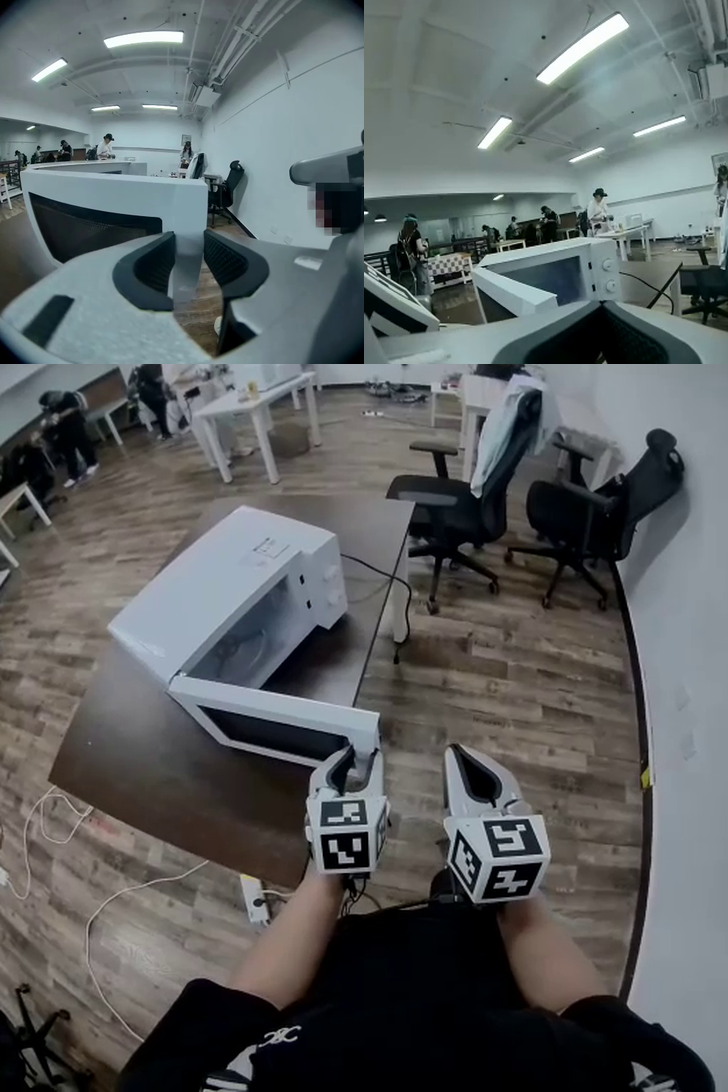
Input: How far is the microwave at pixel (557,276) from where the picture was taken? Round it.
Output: 0.5 m
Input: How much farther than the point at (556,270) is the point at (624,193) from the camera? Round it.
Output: 4.8 m
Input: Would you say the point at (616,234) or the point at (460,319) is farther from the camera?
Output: The point at (616,234)
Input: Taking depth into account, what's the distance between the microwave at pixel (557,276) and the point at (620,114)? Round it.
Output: 4.4 m
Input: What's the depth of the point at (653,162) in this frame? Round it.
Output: 4.7 m
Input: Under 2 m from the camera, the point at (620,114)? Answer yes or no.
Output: No
